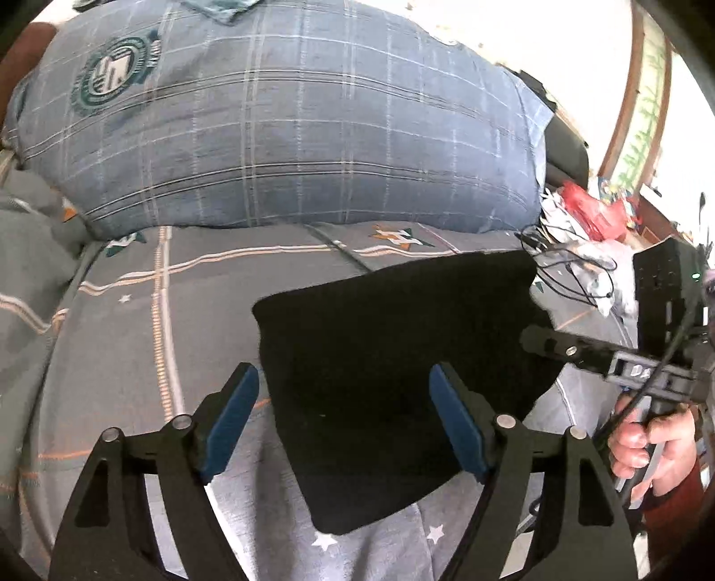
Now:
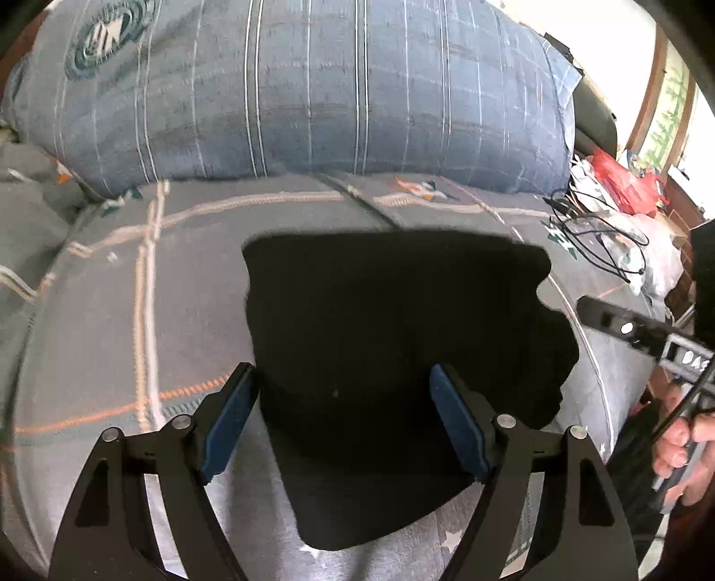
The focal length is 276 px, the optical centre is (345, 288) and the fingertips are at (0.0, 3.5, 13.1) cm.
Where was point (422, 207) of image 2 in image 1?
[399, 256]
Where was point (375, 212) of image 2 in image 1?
[357, 263]
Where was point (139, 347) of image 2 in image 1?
[163, 383]
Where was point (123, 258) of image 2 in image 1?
[136, 300]
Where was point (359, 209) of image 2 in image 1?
[344, 260]
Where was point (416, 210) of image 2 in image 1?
[393, 258]
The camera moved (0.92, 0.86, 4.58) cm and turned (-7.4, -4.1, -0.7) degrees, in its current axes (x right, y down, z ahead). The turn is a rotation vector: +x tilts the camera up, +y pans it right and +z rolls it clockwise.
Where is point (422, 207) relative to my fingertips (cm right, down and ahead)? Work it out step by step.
In image 1: (399, 256)
Lens distortion: too large to triangulate
Depth by eye ≈ 33.6 cm
Right of the camera ≈ 10.0 cm
Down from the camera ≈ -10.5 cm
Offset = (right, down, depth) - fingertips = (10.0, -10.5, 33.6) - (0.0, 3.5, 13.1) = (10.0, -14.0, 20.5) cm
Between the fingers? no
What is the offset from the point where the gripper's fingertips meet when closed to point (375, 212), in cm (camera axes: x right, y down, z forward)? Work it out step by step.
In image 1: (357, 263)
Lens distortion: too large to triangulate
Depth by eye ≈ 30.5 cm
Right of the camera ≈ 3.4 cm
Down from the camera ≈ -8.7 cm
Offset = (right, down, depth) - fingertips = (3.4, -8.7, 30.5) - (0.0, 3.5, 13.1) = (3.4, -12.2, 17.4) cm
Between the fingers? no
